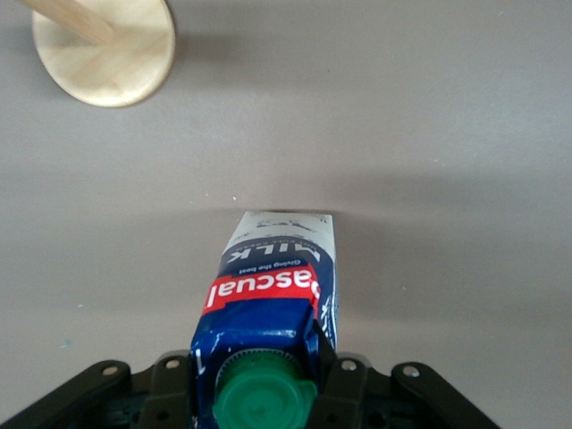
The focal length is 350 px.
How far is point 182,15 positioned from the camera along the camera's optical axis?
1.029 feet

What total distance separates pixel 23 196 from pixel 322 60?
1.069 ft

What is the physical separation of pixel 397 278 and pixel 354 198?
96 mm

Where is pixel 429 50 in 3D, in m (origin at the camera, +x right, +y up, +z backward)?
(0.129, 0.154, -0.316)

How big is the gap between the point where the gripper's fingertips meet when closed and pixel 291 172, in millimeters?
206

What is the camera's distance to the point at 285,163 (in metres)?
0.338

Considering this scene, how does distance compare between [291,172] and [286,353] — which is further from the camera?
[291,172]

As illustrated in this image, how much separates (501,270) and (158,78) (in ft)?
1.271

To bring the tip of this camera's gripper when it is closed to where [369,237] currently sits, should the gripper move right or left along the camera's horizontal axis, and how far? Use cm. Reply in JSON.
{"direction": "right", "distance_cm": 9.2}

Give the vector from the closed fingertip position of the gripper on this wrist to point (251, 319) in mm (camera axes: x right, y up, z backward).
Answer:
(-3, 26, 41)

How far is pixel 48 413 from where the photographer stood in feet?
0.294

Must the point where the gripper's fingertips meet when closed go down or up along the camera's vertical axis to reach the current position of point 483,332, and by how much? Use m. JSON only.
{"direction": "down", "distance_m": 0.061}

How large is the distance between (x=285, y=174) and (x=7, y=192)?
0.927ft

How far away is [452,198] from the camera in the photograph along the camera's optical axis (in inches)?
13.46

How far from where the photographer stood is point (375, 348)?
14.76 inches

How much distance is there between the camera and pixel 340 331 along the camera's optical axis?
372mm

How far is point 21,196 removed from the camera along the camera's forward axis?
1.144 feet

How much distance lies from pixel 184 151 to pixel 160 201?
5.6cm

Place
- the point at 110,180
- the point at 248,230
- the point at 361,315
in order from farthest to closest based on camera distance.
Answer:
the point at 361,315, the point at 110,180, the point at 248,230

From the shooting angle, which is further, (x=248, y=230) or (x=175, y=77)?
(x=175, y=77)

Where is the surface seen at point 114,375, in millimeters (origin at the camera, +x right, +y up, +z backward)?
(-54, -49, -107)

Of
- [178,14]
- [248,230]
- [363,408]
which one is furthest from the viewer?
[178,14]

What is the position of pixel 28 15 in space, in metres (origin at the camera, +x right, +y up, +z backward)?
(-0.239, 0.185, -0.316)

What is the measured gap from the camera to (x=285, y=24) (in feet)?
1.029

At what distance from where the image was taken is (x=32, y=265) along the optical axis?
0.363 m

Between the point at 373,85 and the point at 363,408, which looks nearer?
the point at 363,408

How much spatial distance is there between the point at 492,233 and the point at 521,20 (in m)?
0.198
